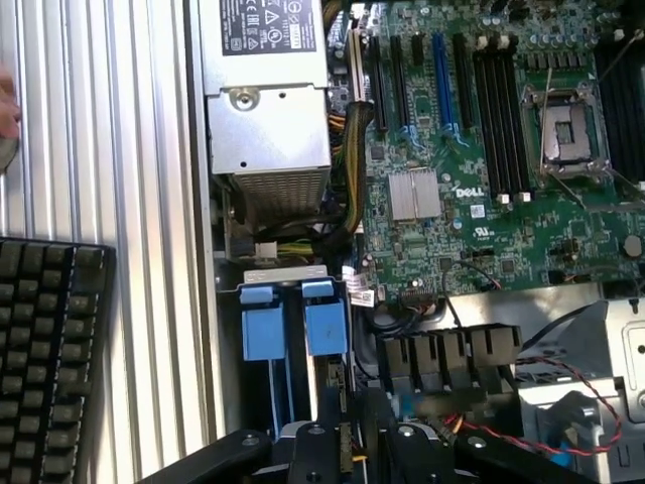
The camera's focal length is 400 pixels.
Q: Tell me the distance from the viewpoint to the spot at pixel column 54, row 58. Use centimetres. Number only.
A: 37.2
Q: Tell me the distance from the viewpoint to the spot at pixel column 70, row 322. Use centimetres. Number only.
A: 31.5
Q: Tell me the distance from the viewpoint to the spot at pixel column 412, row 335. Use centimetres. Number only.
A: 29.0
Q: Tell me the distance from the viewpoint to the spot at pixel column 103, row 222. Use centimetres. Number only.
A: 36.1
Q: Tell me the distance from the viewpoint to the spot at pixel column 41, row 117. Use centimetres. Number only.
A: 36.6
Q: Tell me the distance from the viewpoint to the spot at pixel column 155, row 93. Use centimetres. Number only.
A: 37.6
